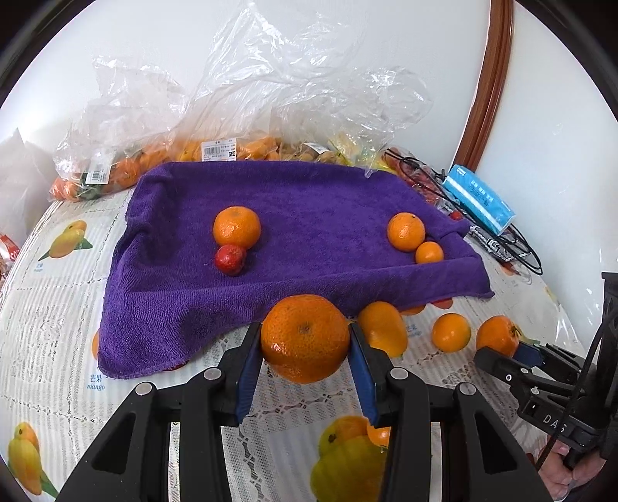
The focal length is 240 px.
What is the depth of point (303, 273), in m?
0.20
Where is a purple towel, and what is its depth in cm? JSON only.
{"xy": [293, 216], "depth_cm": 25.7}
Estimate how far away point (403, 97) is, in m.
0.23
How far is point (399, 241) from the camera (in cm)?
23.5
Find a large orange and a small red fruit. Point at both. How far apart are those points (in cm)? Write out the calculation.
Large orange: pixel (305, 338), depth ≈ 9.7 cm
Small red fruit: pixel (230, 259), depth ≈ 16.8 cm
Gap across the image ≈ 6.5 cm
Depth gap = 16.8 - 9.7 = 7.1 cm
Total distance = sqrt(gap across the image^2 + depth gap^2) = sqrt(6.5^2 + 7.1^2) = 9.6 cm
